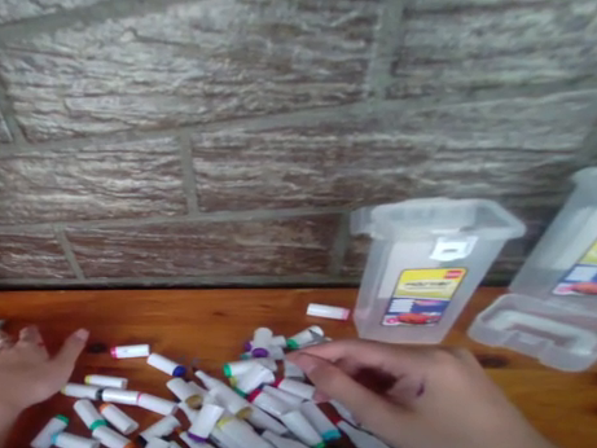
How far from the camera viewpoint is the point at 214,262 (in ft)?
1.58

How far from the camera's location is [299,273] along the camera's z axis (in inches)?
19.76

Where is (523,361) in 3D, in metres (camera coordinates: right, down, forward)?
(0.176, 0.151, 0.392)

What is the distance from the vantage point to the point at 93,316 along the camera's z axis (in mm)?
411

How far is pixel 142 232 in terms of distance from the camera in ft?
1.48

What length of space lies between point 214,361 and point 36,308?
244 mm

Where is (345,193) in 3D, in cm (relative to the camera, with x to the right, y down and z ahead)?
(3.8, -3.4, 44.7)

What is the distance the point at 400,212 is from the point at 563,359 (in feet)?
0.64

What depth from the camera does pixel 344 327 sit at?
1.382 ft

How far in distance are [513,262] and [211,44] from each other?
378 millimetres

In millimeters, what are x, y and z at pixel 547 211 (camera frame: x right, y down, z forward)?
(204, -3, 486)

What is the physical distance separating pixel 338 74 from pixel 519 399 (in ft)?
1.13

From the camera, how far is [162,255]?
18.52 inches

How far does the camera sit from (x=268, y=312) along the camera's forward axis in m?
0.44

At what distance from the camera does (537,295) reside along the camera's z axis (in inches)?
17.86

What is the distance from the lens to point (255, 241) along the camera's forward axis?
0.47 m
